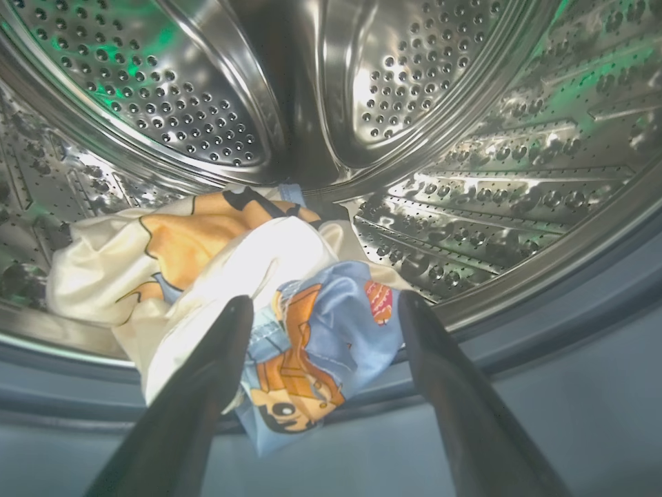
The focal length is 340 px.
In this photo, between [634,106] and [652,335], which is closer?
[652,335]

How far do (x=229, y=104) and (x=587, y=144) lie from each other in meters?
0.32

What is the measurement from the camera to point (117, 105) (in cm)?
34.6

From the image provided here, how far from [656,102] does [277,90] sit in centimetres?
30.0

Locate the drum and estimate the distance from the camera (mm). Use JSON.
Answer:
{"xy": [184, 103], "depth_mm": 353}

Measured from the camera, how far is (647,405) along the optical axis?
9.7 centimetres

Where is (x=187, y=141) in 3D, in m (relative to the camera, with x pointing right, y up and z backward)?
(-0.158, 0.117, -0.379)

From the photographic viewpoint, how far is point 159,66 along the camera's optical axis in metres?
0.33

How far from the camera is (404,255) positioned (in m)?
0.33

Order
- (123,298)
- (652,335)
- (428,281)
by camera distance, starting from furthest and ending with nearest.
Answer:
(428,281), (123,298), (652,335)

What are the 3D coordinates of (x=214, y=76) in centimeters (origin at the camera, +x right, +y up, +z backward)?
(-11.2, 16.4, -33.2)

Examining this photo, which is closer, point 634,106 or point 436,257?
point 634,106

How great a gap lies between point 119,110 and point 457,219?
0.35 meters

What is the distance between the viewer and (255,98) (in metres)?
0.35

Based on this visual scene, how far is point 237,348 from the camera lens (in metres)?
0.09

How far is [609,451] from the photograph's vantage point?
0.10 meters

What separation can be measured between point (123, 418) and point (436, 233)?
11.07 inches

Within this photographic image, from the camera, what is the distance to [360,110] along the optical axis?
36.3 centimetres
